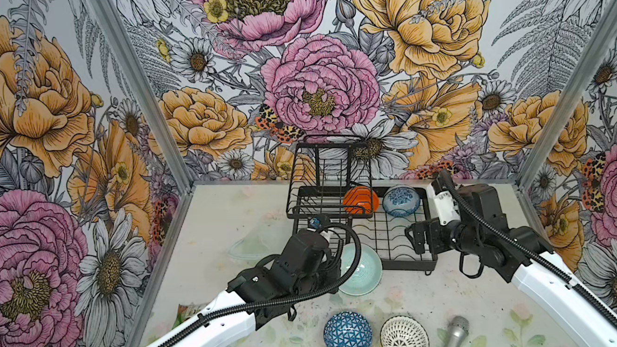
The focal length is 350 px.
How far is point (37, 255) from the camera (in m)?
0.659
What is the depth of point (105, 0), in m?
0.805
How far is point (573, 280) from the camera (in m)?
0.487
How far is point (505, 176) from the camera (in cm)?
128.0
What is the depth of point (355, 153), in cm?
118.7
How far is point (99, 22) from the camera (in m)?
0.826
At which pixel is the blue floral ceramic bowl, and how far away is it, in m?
(402, 201), 1.154 m
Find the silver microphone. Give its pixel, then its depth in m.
(459, 326), 0.863 m
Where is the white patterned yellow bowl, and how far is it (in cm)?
(404, 341), 85.1 cm
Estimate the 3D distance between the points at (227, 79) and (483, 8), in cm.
68.4
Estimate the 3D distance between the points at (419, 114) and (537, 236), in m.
0.638
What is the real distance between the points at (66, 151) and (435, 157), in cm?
100.8
